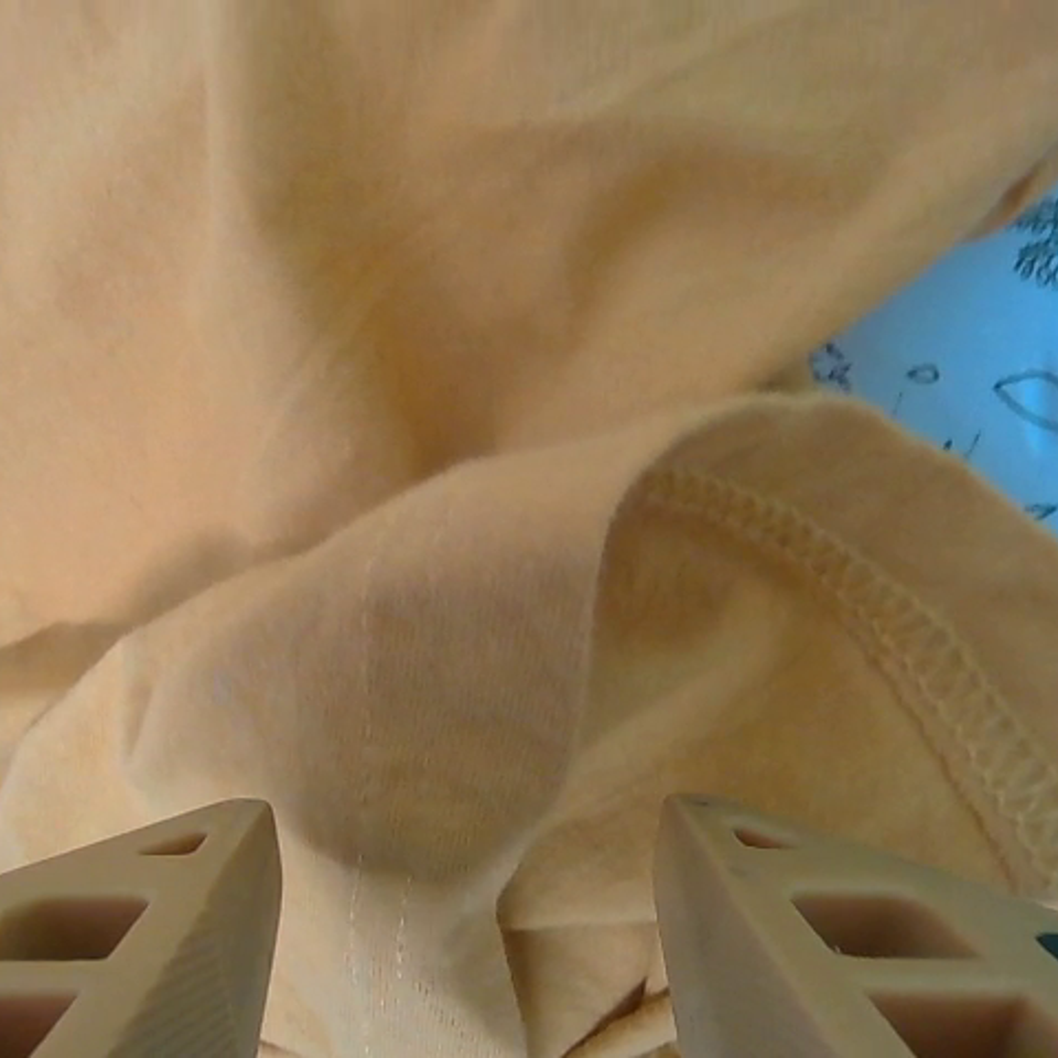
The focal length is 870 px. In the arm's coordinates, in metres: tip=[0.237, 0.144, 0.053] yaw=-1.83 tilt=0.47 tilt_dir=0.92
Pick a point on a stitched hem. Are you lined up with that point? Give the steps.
Stitched hem: pixel (904, 638)
Spot straight below the gripper: (468, 843)
Gap right in the picture ≈ 0.040 m
Gap up in the picture ≈ 0.021 m
Picture right, in the arm's axes = (cos(yaw), sin(yaw)) = (cos(-1.83), sin(-1.83)) = (-0.256, -0.967)
Picture up, in the arm's axes = (-sin(yaw), cos(yaw)) = (0.967, -0.256)
Move = gap right · picture right + gap up · picture up = 0.040 · (-0.256, -0.967) + 0.021 · (0.967, -0.256) = (0.010, -0.044) m
Target = tip + move = (0.237, 0.144) + (0.010, -0.044) = (0.247, 0.100) m
Length of the move = √(0.010² + (-0.044)²) = 0.045 m
Lined up (within 0.02 m)? 0.045 ≥ 0.02, so no
